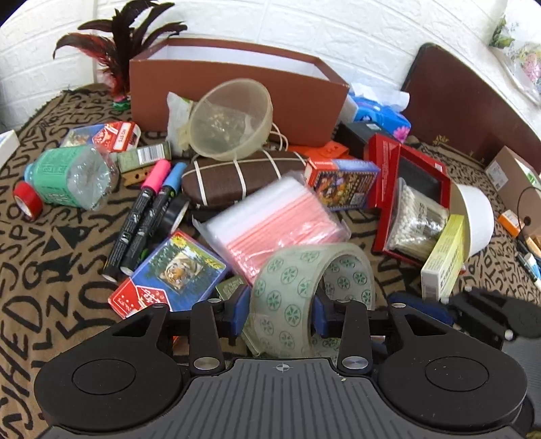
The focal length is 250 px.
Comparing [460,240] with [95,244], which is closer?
[95,244]

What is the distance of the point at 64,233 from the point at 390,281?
1.112 feet

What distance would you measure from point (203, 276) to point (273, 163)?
0.138 metres

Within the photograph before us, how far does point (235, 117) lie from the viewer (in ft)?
0.878

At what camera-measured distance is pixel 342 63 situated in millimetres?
408

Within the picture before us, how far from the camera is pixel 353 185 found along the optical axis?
267mm

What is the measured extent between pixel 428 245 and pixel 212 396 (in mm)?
275

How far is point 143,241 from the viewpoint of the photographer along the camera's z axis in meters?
0.190

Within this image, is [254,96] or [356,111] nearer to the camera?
[254,96]

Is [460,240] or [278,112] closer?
[460,240]

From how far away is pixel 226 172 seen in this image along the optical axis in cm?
23.8

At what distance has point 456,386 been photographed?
0.043m

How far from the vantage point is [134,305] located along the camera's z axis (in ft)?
0.512

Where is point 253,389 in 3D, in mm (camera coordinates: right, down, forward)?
(-7, 39, 52)

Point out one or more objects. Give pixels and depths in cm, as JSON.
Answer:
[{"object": "plastic bowl", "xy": [233, 118], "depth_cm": 26.7}, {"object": "brown open box", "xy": [236, 73], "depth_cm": 24.9}]

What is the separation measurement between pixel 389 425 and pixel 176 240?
197 mm

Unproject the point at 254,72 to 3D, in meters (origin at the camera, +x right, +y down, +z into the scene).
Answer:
(-0.031, -0.183, 0.252)

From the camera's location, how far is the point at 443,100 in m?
0.450
